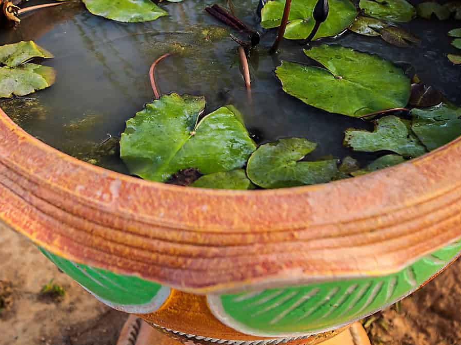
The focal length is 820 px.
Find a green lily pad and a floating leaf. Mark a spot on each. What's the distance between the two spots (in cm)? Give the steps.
Green lily pad: at (183, 138), depth: about 82.0 cm
Floating leaf: at (345, 82), depth: about 89.5 cm
Offset in the image plane: about 18.0 cm
Depth offset = 89.5 - 82.0 = 7.5 cm
Total distance = sqrt(offset in the image plane^2 + depth offset^2) = sqrt(18.0^2 + 7.5^2) = 19.5 cm
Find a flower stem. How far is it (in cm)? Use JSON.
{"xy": [284, 15], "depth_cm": 90.7}
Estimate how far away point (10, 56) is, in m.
0.934
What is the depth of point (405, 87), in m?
0.884
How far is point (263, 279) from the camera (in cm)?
63.5
